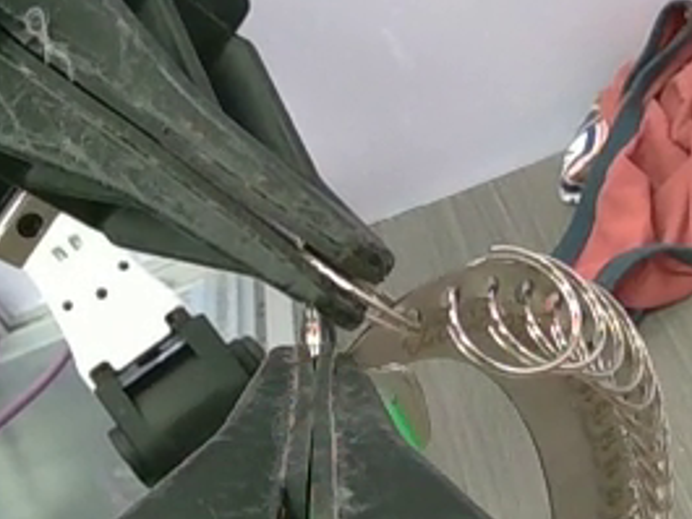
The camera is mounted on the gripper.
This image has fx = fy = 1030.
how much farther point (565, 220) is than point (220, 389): 20 centimetres.
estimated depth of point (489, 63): 78 centimetres.
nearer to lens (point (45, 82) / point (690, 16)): Point (45, 82).
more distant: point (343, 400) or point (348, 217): Point (348, 217).
